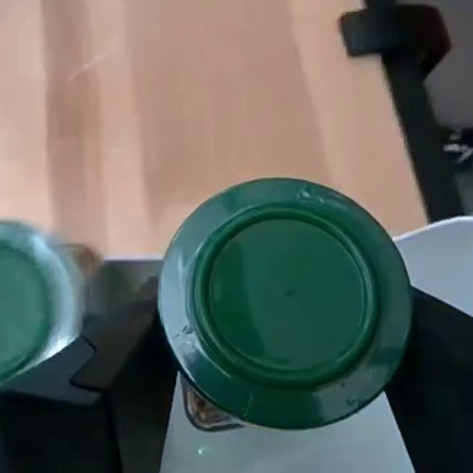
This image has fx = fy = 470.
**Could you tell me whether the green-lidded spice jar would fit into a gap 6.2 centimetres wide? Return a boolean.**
true

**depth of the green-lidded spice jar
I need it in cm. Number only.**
7.9

